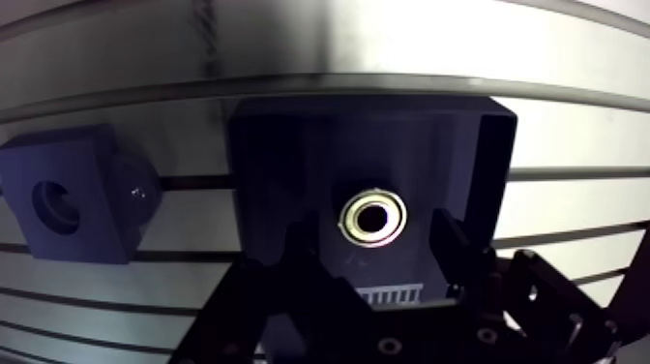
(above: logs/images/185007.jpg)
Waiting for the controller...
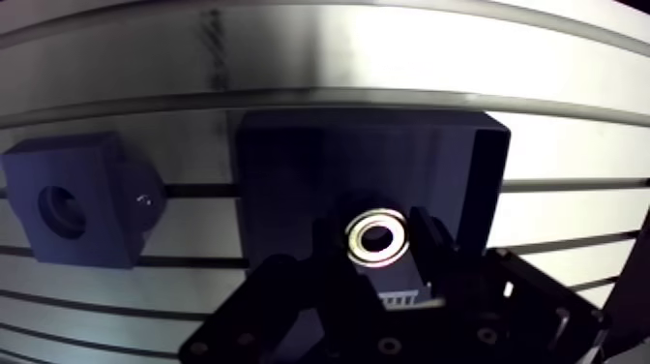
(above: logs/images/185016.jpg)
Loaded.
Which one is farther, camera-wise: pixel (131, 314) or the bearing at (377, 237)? pixel (131, 314)
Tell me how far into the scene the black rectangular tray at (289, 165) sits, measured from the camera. 18.5 centimetres
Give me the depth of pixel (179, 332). 25.0 centimetres
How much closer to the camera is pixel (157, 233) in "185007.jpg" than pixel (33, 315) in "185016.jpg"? 4.1 centimetres
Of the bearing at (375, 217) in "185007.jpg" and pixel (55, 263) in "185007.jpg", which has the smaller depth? the bearing at (375, 217) in "185007.jpg"
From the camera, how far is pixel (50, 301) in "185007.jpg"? 24.0 centimetres
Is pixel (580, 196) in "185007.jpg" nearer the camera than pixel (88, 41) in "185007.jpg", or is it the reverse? pixel (88, 41) in "185007.jpg"
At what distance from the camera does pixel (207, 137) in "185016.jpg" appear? 18.3 centimetres
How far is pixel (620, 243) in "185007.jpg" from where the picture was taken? 22.4 centimetres
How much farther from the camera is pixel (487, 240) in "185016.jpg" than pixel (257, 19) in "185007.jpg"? 2.8 centimetres
